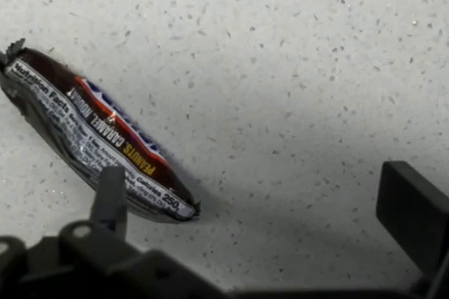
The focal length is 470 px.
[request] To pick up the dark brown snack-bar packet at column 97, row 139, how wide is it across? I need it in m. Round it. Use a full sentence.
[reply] Side to side, the width of the dark brown snack-bar packet at column 97, row 139 is about 0.04 m.
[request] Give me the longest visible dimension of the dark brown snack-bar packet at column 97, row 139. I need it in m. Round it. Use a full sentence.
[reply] End to end, the dark brown snack-bar packet at column 97, row 139 spans about 0.12 m.
